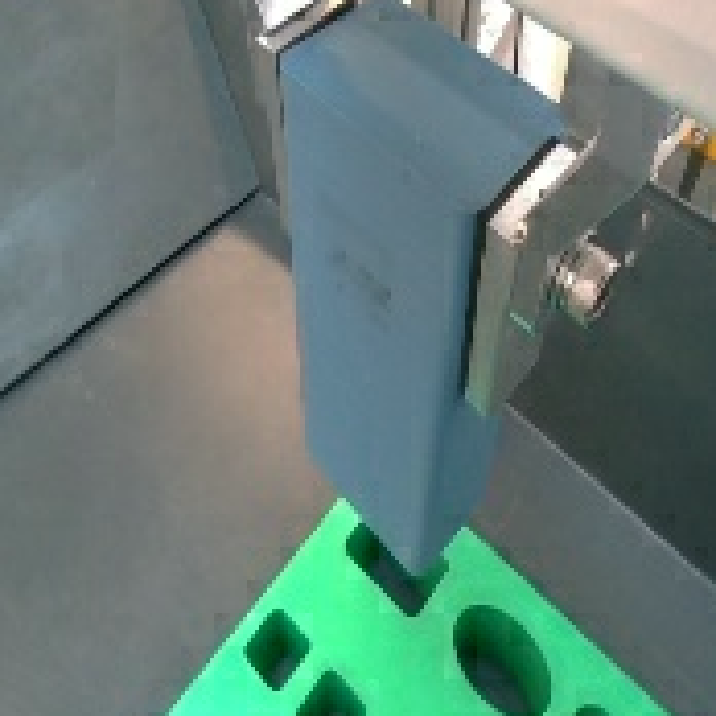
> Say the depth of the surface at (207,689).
~31.9 centimetres
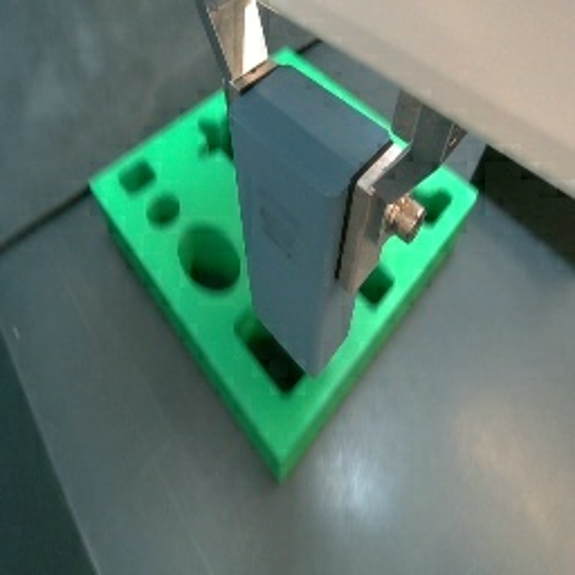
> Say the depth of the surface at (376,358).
~27.8 centimetres
